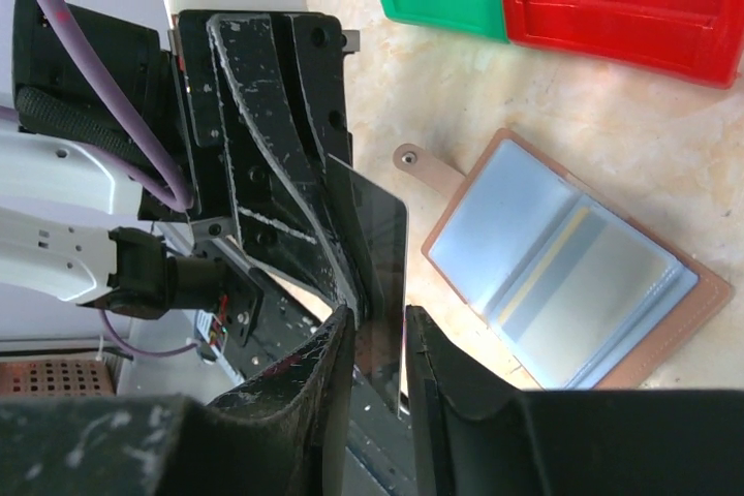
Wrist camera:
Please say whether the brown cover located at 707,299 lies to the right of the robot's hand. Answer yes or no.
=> yes
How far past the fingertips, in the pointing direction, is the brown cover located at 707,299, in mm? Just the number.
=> 32
